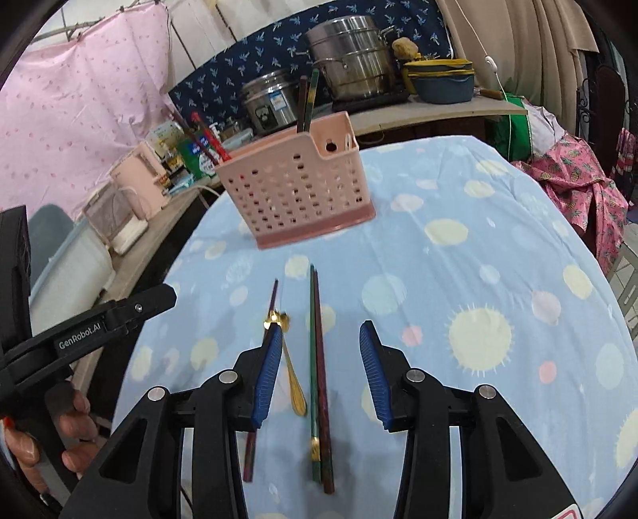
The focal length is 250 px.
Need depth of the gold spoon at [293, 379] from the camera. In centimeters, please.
Approx. 21.4 centimeters.
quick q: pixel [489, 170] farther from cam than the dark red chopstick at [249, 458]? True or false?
True.
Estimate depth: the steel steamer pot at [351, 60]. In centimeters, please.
Approx. 57.9 centimeters.
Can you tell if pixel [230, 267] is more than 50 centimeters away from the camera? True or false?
False.
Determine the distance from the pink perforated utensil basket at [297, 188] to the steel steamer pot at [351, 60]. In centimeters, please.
Approx. 64.3 centimeters.
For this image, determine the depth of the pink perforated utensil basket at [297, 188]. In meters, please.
Approx. 0.299 meters.
